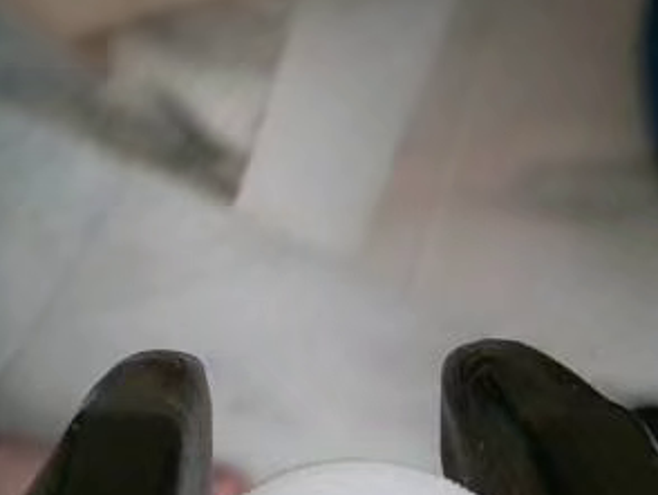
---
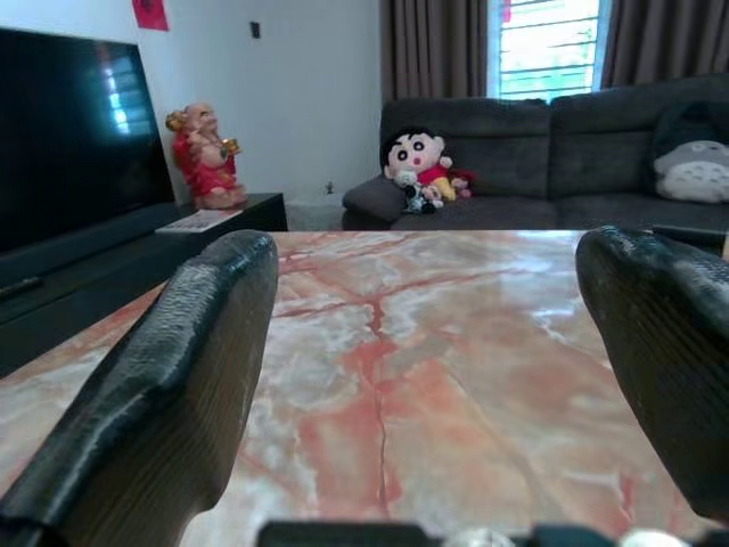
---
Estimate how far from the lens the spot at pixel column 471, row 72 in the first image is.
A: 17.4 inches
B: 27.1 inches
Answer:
B
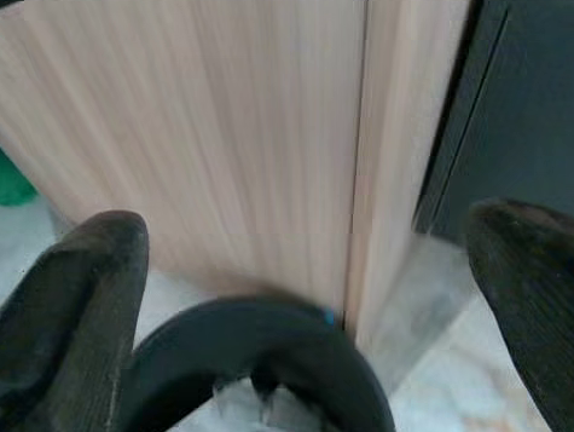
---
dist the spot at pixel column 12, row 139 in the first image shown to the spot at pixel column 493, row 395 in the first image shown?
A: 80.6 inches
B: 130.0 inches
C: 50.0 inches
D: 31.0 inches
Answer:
D
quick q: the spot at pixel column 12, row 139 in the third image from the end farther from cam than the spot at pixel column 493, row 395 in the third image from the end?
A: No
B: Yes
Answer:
B
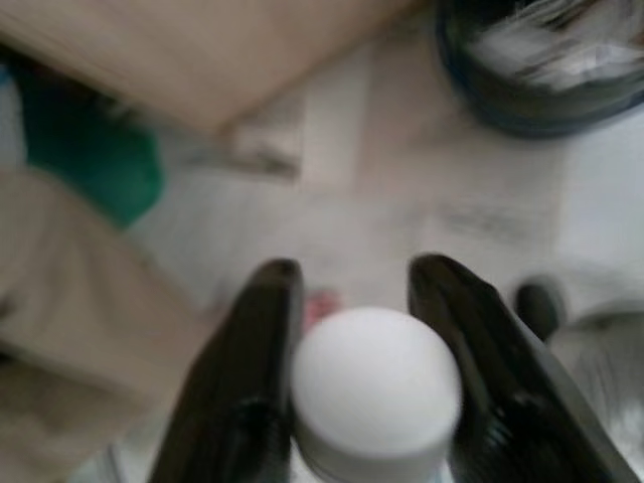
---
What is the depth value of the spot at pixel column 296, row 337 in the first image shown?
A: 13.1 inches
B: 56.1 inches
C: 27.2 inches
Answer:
C
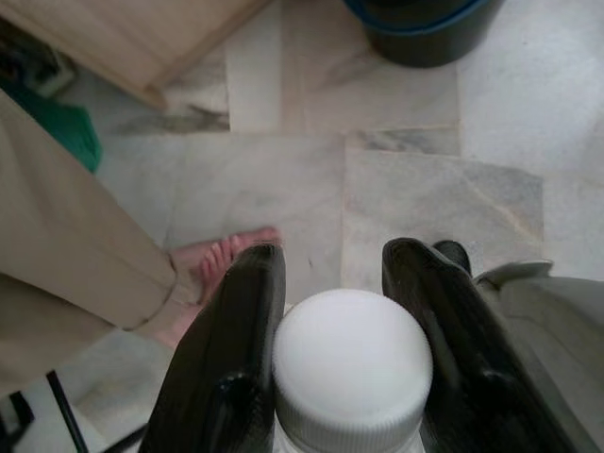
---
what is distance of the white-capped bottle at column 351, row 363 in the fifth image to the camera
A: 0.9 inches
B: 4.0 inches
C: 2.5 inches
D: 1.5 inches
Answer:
C
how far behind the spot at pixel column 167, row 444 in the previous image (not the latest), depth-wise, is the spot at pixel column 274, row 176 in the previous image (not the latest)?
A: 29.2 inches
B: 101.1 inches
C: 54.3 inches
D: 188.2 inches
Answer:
A
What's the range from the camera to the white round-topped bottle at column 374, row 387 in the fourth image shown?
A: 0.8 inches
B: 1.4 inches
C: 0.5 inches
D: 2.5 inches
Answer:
D
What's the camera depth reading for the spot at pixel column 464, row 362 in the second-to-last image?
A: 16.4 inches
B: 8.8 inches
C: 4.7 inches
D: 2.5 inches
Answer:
D
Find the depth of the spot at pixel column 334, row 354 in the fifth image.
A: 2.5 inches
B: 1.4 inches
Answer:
A
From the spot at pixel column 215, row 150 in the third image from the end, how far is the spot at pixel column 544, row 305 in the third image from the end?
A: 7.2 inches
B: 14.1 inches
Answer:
B
